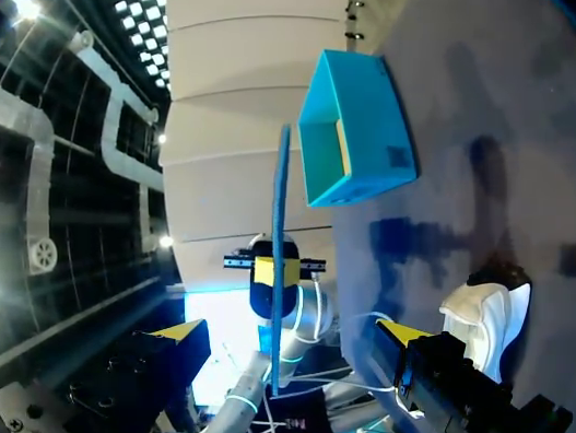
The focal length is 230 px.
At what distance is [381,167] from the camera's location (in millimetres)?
371

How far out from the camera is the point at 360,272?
697mm

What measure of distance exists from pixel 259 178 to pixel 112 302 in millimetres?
3803

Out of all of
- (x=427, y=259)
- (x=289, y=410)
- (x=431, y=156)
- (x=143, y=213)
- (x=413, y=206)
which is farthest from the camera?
(x=143, y=213)

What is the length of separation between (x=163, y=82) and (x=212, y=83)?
319.5 cm

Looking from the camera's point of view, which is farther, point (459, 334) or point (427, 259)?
point (427, 259)

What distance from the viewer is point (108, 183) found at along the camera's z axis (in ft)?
11.10

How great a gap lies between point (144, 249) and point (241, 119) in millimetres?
4205

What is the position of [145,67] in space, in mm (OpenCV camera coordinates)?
(-2878, -3145, 3302)

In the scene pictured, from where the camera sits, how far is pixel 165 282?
4.86 meters

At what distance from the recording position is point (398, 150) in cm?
37.8

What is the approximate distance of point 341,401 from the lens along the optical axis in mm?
1118

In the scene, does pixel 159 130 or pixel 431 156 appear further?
pixel 159 130

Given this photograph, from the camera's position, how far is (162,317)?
4414 mm

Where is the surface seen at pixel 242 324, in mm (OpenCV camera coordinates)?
(-389, 889, 1741)

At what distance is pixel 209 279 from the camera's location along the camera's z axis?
196.8 cm

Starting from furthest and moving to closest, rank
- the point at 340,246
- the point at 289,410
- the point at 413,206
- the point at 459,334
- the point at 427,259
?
the point at 289,410
the point at 340,246
the point at 413,206
the point at 427,259
the point at 459,334

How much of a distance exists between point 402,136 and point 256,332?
5.953 ft

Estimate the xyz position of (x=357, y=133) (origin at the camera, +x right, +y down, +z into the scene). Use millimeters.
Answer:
(120, -146, 370)

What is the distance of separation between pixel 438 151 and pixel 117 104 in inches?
199.80

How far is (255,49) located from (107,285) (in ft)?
14.15

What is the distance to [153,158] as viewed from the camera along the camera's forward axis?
4679 mm

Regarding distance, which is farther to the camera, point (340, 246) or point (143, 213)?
point (143, 213)
